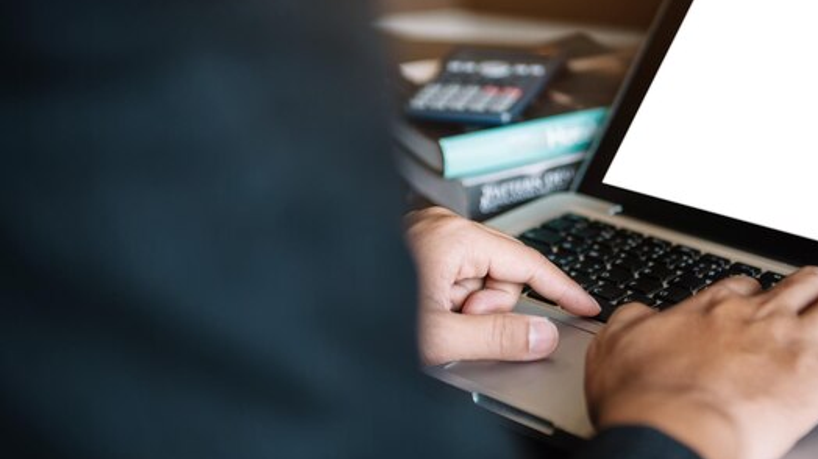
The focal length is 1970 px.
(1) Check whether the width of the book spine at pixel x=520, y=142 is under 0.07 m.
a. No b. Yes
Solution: b
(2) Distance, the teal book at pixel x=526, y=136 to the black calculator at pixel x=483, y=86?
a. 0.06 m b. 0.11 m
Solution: b
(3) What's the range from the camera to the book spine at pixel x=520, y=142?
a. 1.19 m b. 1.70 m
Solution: b
